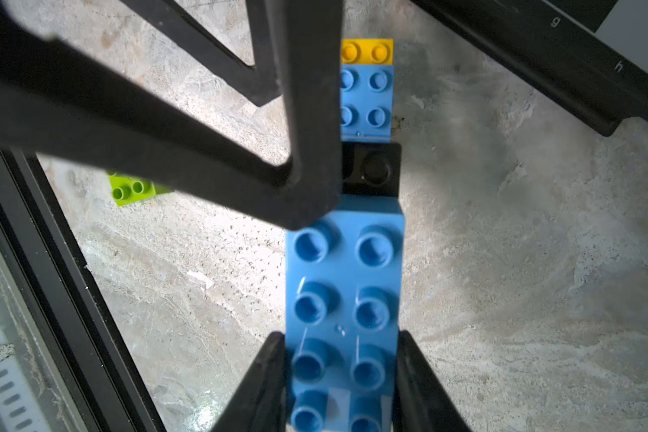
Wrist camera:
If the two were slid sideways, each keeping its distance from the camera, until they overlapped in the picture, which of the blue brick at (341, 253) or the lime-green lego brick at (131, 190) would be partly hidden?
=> the lime-green lego brick
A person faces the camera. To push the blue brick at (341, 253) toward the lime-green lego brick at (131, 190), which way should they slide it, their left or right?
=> right
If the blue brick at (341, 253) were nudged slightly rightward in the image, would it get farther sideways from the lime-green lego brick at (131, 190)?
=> yes
